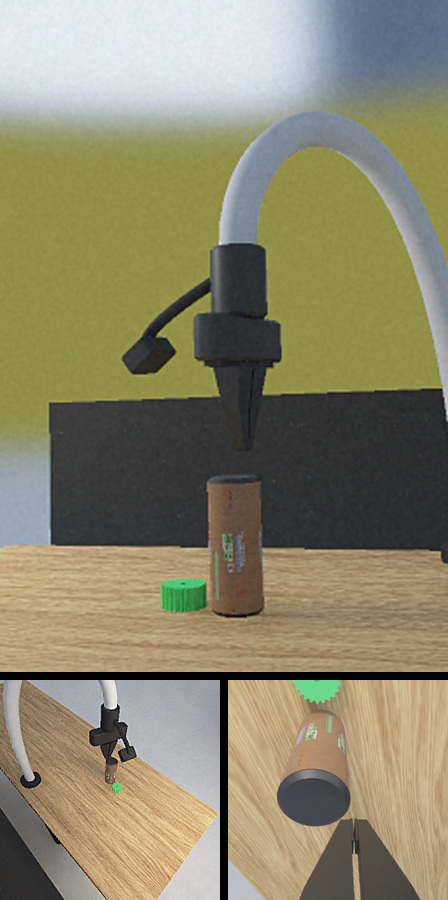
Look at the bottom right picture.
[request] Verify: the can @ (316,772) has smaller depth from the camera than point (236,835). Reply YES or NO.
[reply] YES
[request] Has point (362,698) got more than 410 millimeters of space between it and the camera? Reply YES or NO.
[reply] NO
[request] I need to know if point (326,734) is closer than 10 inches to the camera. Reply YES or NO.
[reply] YES
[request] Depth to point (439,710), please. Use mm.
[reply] 251 millimeters
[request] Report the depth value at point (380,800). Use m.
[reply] 0.330 meters
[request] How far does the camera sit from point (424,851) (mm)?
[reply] 404 millimeters
